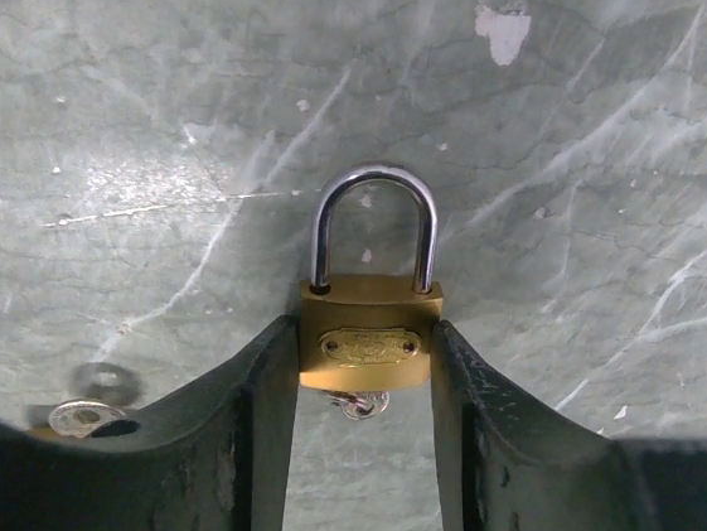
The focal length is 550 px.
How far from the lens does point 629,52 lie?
116 millimetres

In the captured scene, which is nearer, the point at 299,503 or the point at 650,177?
the point at 650,177

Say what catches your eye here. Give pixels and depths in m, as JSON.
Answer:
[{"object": "brass padlock", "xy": [371, 309], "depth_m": 0.140}]

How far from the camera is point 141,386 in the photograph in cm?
16.4

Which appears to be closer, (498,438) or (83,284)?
(498,438)

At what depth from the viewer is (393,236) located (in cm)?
13.9

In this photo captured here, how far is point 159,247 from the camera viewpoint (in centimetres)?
13.8

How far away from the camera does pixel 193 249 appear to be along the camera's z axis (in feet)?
0.456

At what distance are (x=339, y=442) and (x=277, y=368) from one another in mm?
73

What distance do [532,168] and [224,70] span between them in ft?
0.243

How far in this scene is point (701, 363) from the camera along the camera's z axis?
0.170 m

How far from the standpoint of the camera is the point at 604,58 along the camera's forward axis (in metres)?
0.116

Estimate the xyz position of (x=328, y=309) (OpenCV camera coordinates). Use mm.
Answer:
(-6, 11, 140)

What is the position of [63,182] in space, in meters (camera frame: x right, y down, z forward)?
(-0.066, -0.019, 0.128)

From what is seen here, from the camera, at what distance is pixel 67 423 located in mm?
160

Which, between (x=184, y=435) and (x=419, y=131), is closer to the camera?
(x=184, y=435)

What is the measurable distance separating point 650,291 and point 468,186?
6.8cm

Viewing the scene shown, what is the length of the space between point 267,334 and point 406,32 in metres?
0.074
